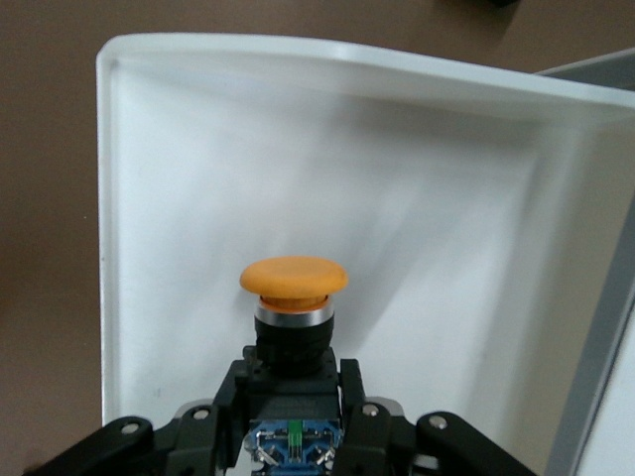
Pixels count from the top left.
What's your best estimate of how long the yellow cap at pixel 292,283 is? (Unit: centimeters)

about 4.0 centimeters

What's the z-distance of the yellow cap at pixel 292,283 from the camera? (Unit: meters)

about 0.140 meters

